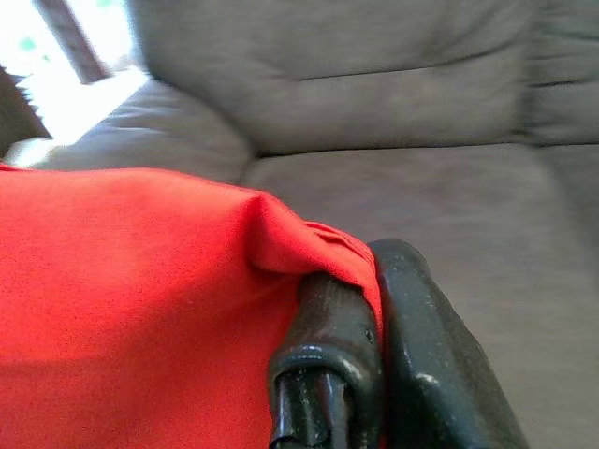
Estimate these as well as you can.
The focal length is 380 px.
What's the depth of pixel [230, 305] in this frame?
8.1 centimetres
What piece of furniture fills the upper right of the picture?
A sofa
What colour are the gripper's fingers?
Black
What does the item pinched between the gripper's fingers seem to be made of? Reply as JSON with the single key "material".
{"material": "fabric"}
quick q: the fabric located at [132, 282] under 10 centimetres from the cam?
Yep
